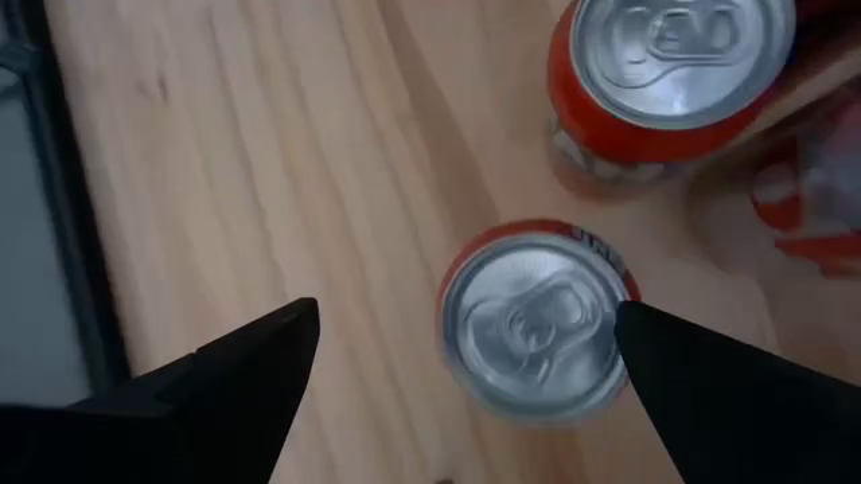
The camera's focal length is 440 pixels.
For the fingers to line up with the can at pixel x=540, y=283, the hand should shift 2.0 cm right.
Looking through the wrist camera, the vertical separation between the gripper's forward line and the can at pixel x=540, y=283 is 0.3 cm up.
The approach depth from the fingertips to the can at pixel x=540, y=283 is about 1.6 cm.
